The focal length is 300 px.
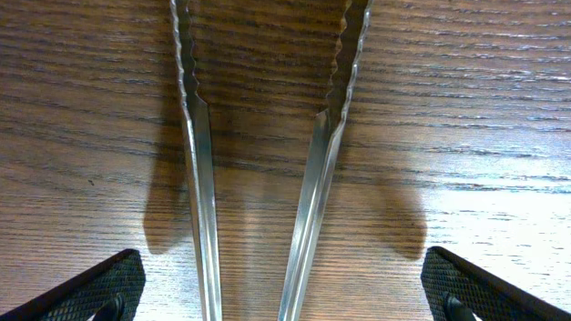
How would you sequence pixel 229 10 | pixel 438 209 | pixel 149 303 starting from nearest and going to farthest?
pixel 229 10, pixel 438 209, pixel 149 303

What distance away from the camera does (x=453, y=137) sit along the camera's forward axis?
8.3 centimetres

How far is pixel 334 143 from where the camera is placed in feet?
0.278

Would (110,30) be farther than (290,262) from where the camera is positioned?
No

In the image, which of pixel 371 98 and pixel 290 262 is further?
pixel 290 262

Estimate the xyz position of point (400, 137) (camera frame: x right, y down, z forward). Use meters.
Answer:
(0.032, -0.006, 0.083)

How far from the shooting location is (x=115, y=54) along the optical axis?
76 mm

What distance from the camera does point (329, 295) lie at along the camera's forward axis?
109 millimetres

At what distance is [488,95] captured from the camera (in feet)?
0.257

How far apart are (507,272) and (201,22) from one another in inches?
4.98

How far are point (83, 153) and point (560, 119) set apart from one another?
137 millimetres

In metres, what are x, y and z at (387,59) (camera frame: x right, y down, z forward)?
(0.026, -0.026, 0.075)

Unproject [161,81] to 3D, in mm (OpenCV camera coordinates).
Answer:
(-33, -21, 79)

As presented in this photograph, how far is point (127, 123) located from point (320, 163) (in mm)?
57

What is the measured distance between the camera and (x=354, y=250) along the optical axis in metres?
0.101

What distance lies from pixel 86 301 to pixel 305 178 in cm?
6.3

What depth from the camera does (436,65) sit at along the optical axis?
75mm

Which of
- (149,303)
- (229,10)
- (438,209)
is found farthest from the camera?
(149,303)

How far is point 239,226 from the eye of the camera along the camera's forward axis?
0.098 m

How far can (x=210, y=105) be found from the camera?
0.081 meters

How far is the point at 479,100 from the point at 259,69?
0.195 ft

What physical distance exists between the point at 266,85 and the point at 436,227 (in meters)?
0.071

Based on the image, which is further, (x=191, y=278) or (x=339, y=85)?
(x=191, y=278)
